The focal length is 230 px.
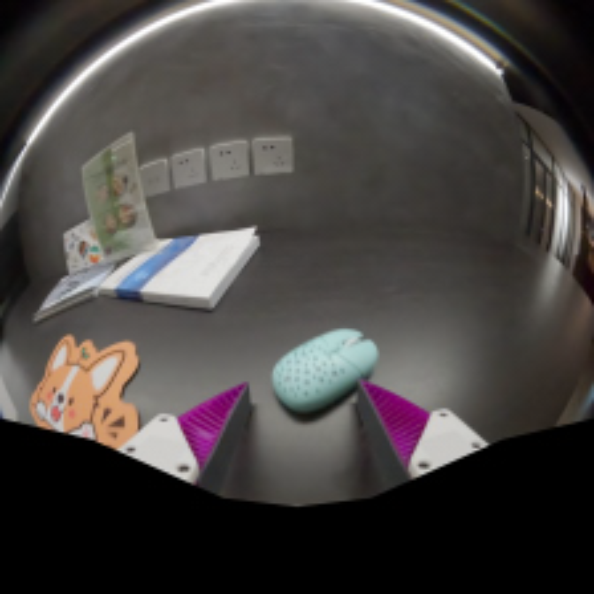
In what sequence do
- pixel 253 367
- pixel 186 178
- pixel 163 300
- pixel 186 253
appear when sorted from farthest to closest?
1. pixel 186 178
2. pixel 186 253
3. pixel 163 300
4. pixel 253 367

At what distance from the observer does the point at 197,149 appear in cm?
42.8

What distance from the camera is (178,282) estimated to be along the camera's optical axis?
330 mm

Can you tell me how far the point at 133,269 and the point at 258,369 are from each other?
36.2cm

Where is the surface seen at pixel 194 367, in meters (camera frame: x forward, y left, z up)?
(0.225, 0.111, -0.077)

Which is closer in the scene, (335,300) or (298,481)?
(298,481)

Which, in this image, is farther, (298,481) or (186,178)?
(186,178)

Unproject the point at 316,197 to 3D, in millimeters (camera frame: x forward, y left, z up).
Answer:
(526, -47, 239)

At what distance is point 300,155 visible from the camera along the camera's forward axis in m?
0.46

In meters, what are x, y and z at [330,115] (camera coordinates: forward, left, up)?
(0.408, -0.076, 0.417)

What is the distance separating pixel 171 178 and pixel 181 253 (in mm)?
221

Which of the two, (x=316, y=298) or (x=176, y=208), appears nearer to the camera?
(x=316, y=298)

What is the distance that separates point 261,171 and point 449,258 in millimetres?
471

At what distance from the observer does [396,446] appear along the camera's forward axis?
74 millimetres

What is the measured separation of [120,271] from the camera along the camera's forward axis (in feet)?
1.27

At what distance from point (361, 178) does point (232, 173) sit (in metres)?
0.31

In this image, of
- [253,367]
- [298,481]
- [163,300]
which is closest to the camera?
[298,481]

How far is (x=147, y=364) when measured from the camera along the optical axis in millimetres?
222

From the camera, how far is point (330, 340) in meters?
0.21

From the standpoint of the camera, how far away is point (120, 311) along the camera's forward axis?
310mm

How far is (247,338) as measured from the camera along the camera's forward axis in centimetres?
26.2

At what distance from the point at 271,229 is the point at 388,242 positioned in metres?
0.28

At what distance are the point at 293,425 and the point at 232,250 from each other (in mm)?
321
